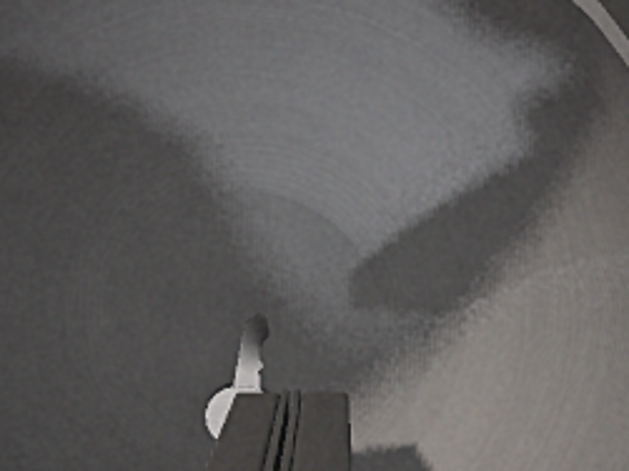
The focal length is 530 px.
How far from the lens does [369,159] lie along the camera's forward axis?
0.392ft

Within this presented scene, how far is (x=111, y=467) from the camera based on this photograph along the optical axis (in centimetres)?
12.6

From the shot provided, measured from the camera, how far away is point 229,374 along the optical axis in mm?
133

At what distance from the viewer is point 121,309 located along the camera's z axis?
0.417 feet

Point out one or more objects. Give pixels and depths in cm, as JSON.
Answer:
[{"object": "key", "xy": [244, 374], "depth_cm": 13.0}, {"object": "bowl", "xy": [214, 181], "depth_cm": 12.3}]
